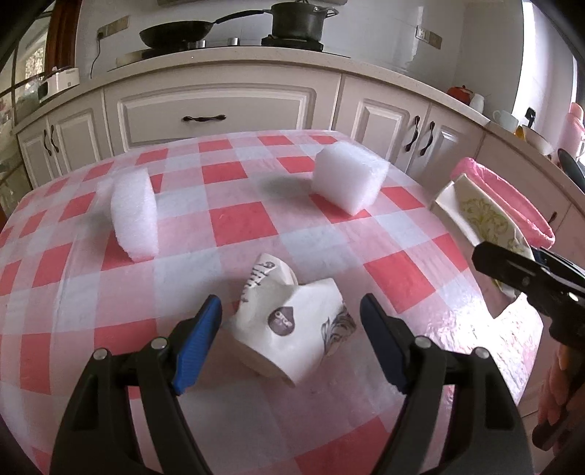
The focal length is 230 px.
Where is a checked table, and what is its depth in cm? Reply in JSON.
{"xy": [238, 227], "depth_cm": 20.7}
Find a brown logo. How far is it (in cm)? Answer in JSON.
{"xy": [289, 329], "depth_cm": 9.3}
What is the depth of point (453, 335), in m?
0.141
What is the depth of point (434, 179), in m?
0.695
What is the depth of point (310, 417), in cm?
9.9
